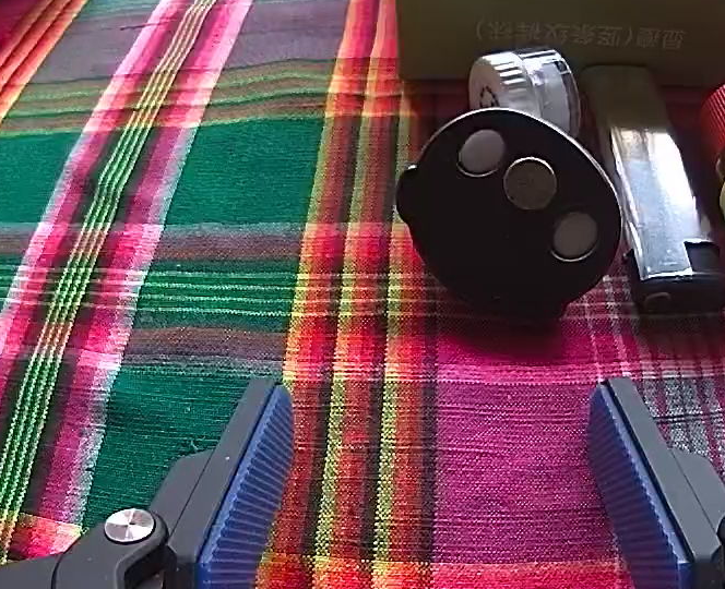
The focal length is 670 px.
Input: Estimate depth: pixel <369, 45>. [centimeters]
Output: 20.0 cm
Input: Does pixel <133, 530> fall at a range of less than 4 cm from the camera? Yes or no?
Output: no
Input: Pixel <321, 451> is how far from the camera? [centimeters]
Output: 12.7 cm
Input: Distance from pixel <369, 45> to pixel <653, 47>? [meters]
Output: 0.087 m
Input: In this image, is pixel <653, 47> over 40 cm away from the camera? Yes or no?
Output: no
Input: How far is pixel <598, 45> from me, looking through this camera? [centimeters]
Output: 16.8 cm
